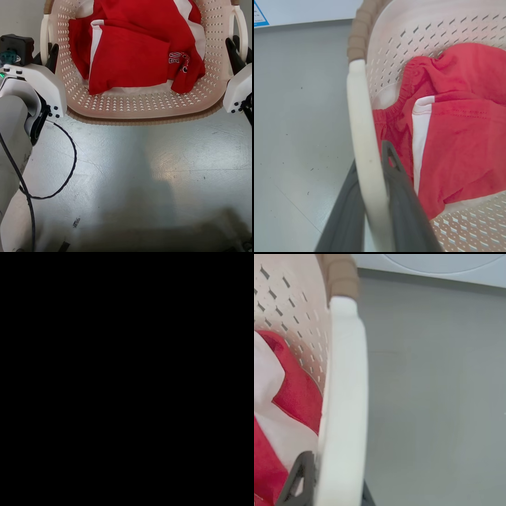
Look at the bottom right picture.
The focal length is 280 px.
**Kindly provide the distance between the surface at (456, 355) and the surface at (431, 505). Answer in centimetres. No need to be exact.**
About 13 cm apart.

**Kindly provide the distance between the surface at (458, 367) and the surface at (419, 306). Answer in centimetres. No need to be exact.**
About 6 cm apart.

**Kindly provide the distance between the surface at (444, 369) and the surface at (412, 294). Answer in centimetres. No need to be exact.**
About 7 cm apart.

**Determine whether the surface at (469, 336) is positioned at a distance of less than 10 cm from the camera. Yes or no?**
no

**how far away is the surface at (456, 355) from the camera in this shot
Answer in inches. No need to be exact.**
The camera is 11 in from the surface at (456, 355).

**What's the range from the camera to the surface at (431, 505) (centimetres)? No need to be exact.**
The depth is 23 cm.

